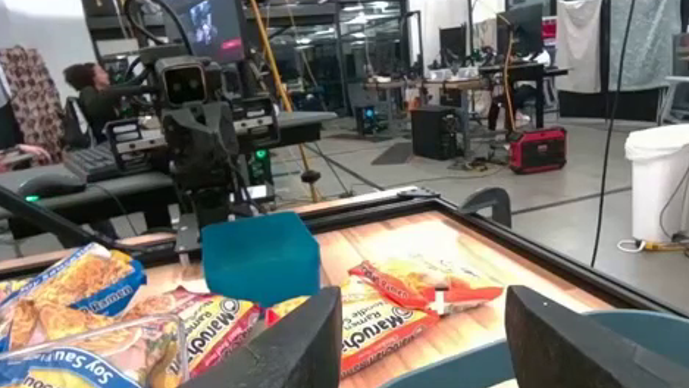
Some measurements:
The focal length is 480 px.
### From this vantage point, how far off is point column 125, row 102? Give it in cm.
About 52.9 cm

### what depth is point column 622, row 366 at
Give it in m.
About 0.062 m

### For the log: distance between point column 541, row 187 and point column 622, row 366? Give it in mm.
About 3817 mm

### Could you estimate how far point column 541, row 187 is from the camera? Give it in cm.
About 357.4 cm

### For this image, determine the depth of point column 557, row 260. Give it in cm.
About 54.0 cm

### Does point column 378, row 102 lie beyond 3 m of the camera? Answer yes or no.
Yes

